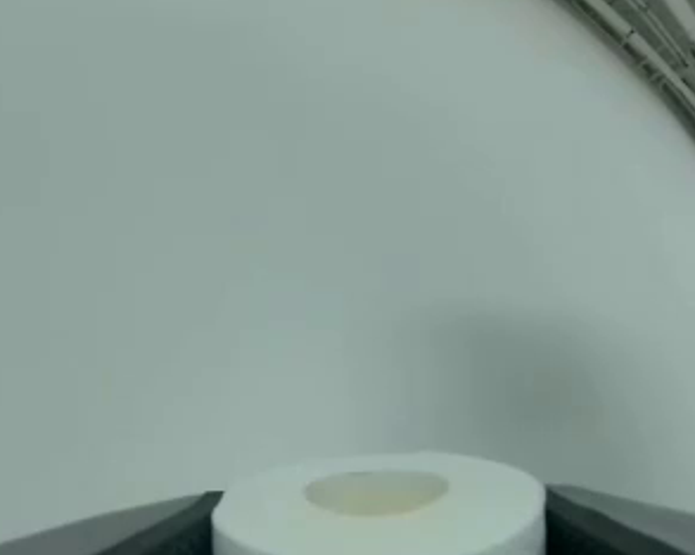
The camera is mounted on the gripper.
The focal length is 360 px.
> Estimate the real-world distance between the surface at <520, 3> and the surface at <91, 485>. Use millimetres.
Approximately 1062 millimetres.
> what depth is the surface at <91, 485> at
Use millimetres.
Approximately 130 millimetres.
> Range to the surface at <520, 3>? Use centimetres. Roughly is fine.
Approximately 69 centimetres.
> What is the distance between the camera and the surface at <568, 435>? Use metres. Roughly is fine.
Approximately 0.24 metres.
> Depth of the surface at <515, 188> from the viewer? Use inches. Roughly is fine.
Approximately 13 inches.
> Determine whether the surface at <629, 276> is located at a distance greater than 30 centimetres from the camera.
Yes.
